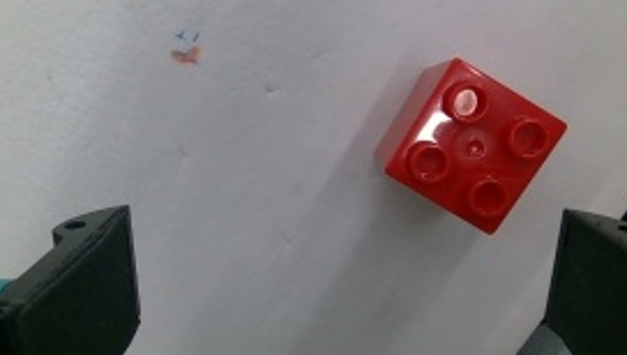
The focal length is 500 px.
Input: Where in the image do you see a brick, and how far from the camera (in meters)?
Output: x=473, y=144, 0.12m
